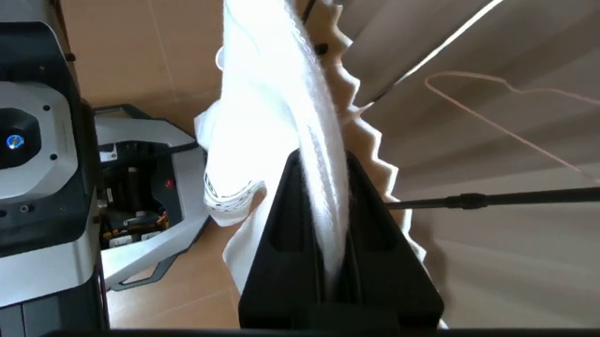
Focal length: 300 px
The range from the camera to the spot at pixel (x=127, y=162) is 1.021 m.
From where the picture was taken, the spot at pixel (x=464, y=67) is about 0.863 m away.
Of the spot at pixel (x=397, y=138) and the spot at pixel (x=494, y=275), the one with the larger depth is the spot at pixel (x=397, y=138).
